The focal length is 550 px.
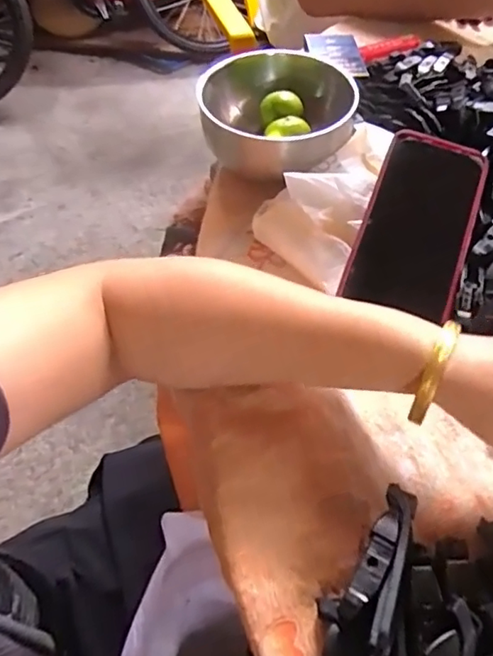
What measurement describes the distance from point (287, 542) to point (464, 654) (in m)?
0.10

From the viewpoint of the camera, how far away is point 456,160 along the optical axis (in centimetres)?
41.8

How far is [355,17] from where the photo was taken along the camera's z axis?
617mm

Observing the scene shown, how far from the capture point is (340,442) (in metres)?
0.34

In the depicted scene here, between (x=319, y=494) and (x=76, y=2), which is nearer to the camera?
(x=319, y=494)

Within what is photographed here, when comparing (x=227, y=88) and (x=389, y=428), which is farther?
(x=227, y=88)

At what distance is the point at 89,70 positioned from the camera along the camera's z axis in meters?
1.65

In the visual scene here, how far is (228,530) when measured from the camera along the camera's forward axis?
321 mm

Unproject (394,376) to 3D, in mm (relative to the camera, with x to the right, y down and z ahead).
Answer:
(77, 23, 282)

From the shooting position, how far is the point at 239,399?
0.35 metres

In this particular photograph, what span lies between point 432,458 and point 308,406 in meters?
0.08

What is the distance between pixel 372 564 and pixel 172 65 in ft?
5.54

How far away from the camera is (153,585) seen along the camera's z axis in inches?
17.82

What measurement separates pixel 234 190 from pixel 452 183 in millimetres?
185

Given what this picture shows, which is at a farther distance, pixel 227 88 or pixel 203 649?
pixel 203 649

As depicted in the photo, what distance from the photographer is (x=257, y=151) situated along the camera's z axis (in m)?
0.39

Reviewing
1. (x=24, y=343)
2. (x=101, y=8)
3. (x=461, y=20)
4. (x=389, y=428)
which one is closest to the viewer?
(x=24, y=343)

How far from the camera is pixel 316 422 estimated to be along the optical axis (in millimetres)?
342

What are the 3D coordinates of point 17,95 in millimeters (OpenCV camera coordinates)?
(-663, -688, 1599)

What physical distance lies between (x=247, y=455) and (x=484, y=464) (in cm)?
13.7

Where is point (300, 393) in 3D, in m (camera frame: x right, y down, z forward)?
(0.035, 0.036, 0.347)

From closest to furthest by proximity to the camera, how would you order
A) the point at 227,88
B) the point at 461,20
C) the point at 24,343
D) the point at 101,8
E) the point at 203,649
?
1. the point at 24,343
2. the point at 227,88
3. the point at 461,20
4. the point at 203,649
5. the point at 101,8

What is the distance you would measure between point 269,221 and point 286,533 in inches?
7.95
